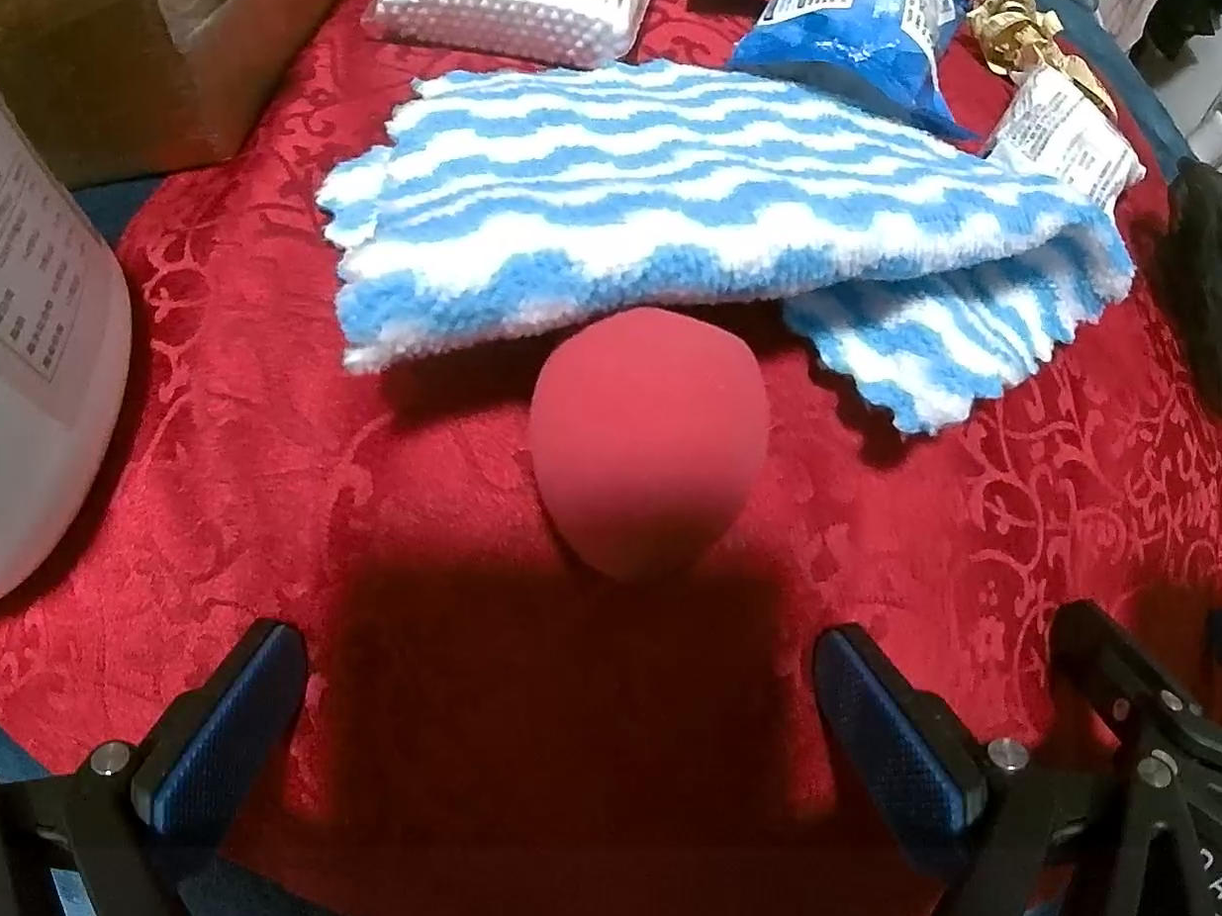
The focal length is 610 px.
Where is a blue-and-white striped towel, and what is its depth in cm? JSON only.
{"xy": [666, 192], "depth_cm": 8.9}
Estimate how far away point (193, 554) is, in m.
0.096
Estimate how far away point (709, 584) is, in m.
0.102
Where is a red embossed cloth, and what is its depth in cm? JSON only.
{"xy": [1012, 508], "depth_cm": 11.0}
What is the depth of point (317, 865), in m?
0.082
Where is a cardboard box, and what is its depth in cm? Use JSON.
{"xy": [191, 14], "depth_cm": 9.4}
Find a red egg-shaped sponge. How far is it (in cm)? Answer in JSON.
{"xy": [651, 449], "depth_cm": 8.3}
